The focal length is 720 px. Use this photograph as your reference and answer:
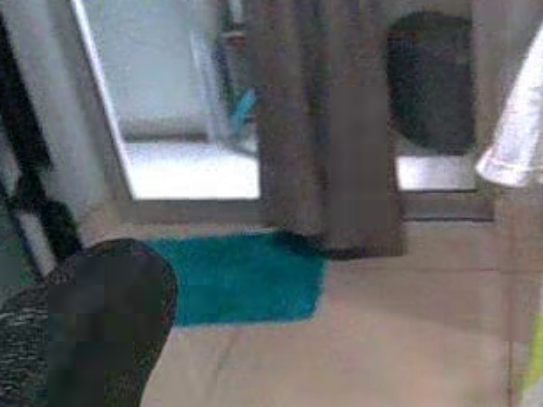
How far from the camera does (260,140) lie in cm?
148.7

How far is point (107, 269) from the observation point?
8.8 cm

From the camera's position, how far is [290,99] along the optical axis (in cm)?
139.1

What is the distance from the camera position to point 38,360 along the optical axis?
7.0 cm

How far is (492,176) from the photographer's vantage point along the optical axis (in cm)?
54.2

